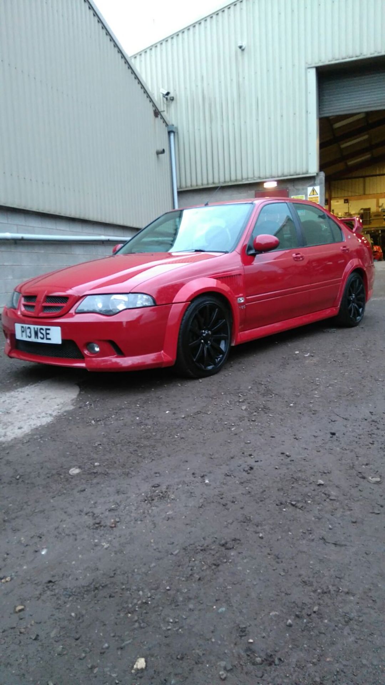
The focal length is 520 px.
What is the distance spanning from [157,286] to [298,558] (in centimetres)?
217

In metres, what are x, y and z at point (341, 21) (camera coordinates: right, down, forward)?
(3.88, -8.37, 13.45)

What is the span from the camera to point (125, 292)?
3475mm

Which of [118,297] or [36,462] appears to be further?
[118,297]

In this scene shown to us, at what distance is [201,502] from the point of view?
2.16 m

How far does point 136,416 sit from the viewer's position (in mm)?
3180

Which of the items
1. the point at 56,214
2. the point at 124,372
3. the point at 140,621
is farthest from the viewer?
the point at 56,214

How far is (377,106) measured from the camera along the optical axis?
14.5 m

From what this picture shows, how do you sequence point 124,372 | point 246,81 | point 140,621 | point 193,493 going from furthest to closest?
point 246,81, point 124,372, point 193,493, point 140,621

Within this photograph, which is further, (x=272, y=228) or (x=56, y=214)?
(x=56, y=214)

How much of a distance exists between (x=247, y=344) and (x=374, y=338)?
51.0 inches

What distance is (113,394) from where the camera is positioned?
3.59 metres

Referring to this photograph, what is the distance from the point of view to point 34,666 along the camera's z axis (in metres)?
1.40

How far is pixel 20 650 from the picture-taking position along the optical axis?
57.2 inches

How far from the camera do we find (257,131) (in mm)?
14430

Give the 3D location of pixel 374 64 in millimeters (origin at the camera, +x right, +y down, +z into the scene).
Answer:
(4926, -7514, 13945)

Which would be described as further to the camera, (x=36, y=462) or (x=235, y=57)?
(x=235, y=57)

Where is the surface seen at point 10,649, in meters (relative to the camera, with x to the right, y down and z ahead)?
(-0.51, 0.87, 1.46)

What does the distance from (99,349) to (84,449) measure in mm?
896

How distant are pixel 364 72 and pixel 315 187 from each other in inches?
136

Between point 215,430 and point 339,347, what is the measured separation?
2301 millimetres

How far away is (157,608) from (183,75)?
15993mm

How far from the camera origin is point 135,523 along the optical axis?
203 cm
